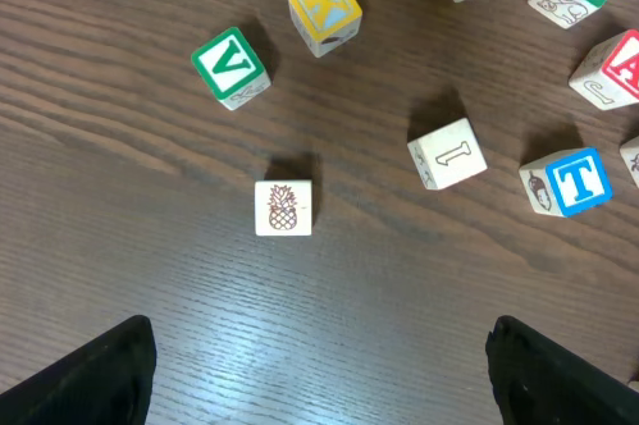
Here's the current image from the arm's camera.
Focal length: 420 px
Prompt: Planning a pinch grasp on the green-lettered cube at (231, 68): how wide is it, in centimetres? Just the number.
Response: 3.0

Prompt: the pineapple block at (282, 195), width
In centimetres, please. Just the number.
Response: 3.0

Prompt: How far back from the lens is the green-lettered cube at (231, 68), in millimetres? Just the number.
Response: 220

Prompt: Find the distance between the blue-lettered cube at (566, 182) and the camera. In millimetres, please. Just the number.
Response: 223

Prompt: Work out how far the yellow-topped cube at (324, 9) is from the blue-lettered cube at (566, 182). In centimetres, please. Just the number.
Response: 15.9

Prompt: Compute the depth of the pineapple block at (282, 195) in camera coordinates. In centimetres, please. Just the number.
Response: 22.3

